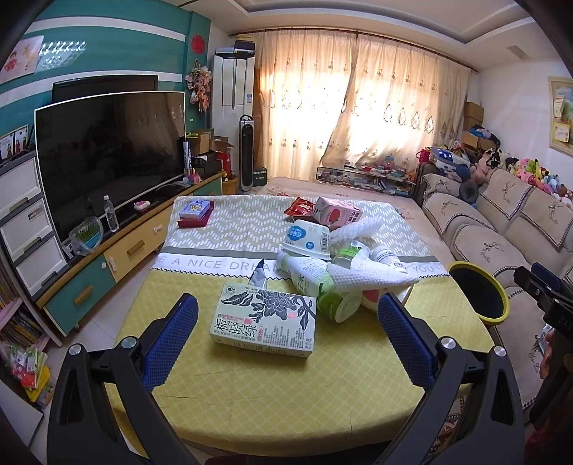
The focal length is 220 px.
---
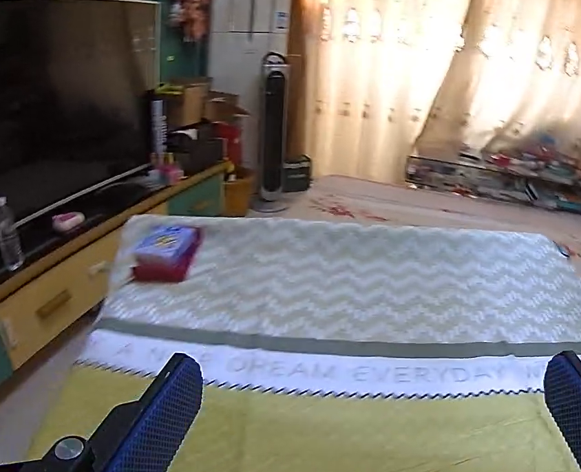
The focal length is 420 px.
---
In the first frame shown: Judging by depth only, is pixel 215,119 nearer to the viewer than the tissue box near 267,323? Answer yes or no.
no
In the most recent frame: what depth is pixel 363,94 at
282.5 cm
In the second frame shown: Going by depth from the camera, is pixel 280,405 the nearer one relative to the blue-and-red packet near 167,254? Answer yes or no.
yes
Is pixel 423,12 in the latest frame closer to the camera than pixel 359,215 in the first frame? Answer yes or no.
no
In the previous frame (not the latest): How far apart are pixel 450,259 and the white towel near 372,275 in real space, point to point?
153.9 cm
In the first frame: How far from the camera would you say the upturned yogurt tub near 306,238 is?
34.7 cm
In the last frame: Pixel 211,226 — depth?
58.8 cm
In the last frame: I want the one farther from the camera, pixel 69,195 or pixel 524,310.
pixel 69,195
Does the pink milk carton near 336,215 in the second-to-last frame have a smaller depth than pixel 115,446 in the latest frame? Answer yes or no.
no
